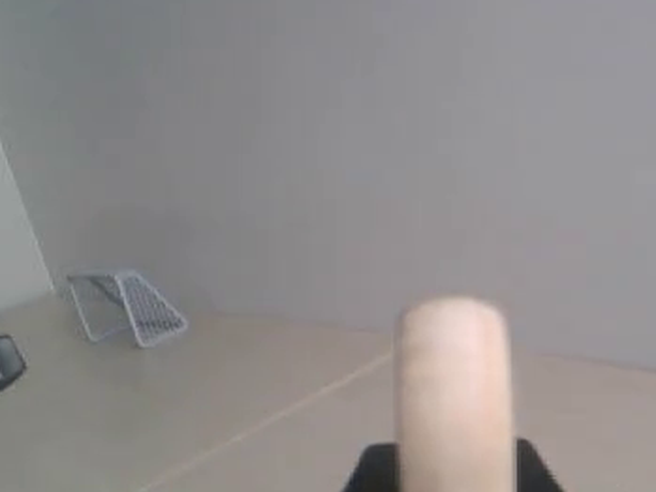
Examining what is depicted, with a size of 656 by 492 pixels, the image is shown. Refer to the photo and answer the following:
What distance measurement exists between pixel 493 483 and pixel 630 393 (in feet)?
2.651

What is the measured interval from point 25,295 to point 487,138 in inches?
64.47

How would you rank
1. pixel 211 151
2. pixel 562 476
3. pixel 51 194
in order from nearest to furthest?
1. pixel 562 476
2. pixel 211 151
3. pixel 51 194

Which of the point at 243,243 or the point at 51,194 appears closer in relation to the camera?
the point at 243,243

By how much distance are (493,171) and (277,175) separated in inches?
17.21

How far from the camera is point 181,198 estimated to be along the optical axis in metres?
1.615

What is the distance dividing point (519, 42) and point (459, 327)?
84.2cm

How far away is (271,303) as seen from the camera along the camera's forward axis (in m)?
1.478

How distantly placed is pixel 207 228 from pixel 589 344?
79.9 cm

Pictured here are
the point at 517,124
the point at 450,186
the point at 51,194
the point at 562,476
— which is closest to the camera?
the point at 562,476

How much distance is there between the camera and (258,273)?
1480mm

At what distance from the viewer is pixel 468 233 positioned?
3.414 feet

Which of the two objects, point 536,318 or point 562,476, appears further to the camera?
point 536,318

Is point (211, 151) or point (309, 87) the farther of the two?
point (211, 151)

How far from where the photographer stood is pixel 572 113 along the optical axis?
33.98 inches

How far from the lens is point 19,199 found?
231.8 centimetres

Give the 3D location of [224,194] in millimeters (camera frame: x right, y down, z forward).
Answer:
(-161, -81, 1486)

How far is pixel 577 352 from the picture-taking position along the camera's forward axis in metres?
0.957

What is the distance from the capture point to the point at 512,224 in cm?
97.8

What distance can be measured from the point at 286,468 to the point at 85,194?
1.194m

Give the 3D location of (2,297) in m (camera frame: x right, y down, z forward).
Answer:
(-0.762, 0.123, 2.309)

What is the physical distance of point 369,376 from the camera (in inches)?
42.62

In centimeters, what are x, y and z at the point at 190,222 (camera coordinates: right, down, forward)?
(-23.1, -4.0, 161.5)
